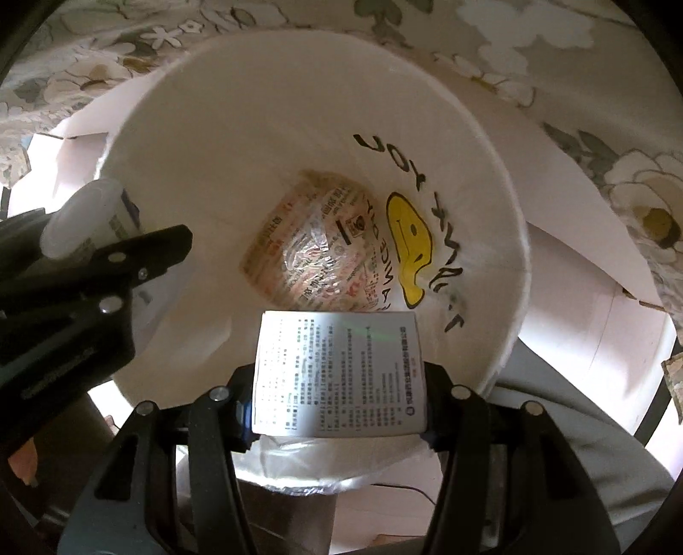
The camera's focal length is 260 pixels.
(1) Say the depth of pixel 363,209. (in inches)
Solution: 13.2
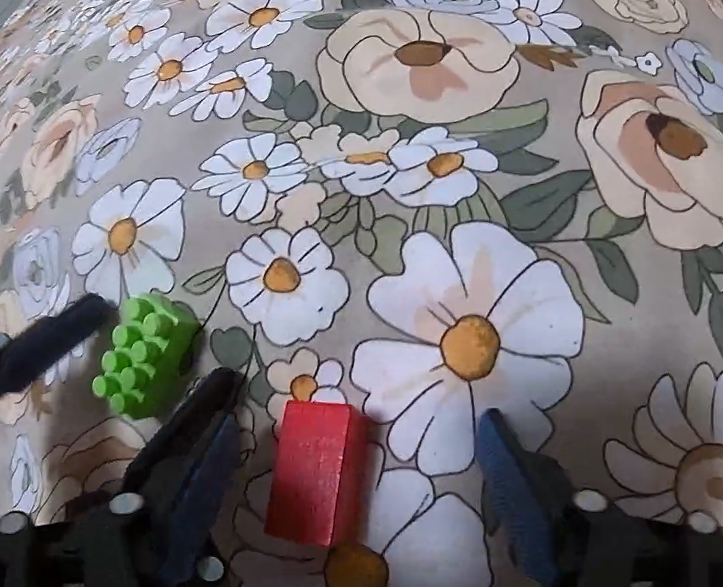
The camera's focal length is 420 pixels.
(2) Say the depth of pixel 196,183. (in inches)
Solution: 6.4
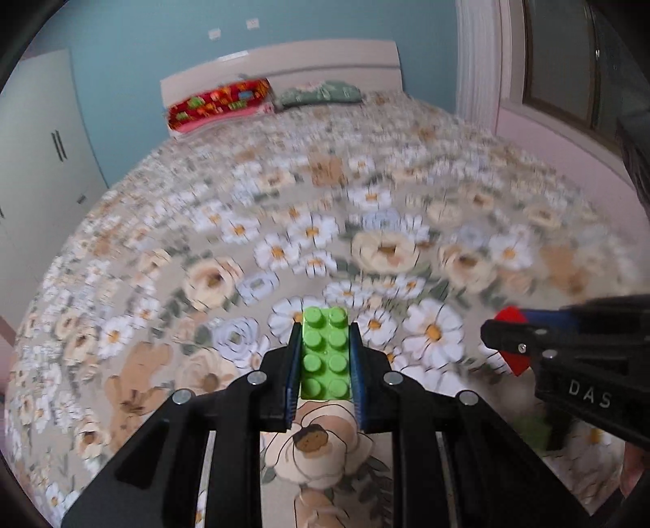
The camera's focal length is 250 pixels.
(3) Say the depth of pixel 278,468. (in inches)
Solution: 5.9
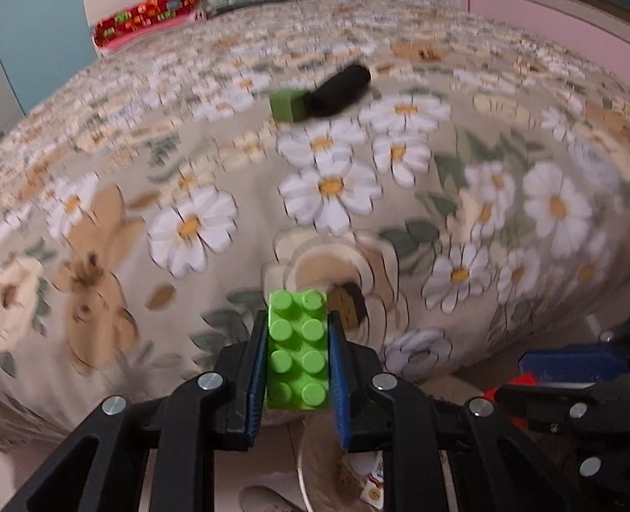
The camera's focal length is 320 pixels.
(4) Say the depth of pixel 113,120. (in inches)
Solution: 15.4
